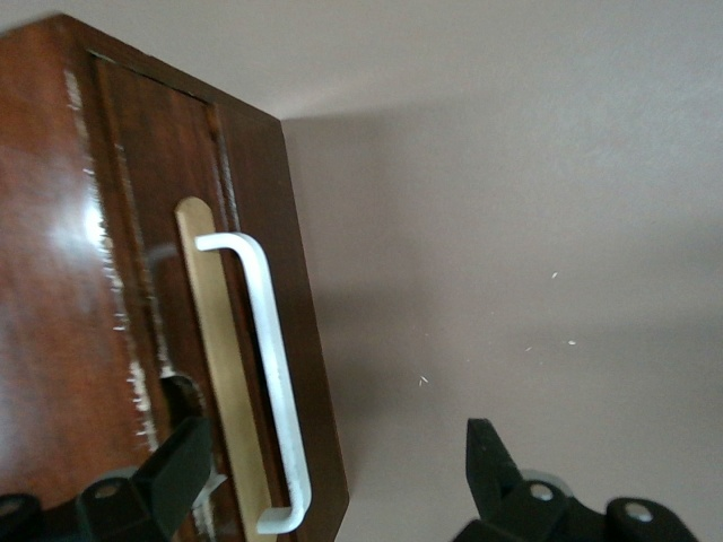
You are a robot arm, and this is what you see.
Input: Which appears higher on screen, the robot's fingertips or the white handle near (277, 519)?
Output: The robot's fingertips are higher in the 2D image.
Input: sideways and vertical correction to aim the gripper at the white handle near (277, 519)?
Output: 3.7 centimeters left and 7.4 centimeters down, then it's aligned.
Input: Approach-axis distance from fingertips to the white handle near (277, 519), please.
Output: 6.2 centimeters.
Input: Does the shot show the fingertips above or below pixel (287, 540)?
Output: In the shot, the fingertips are above pixel (287, 540).
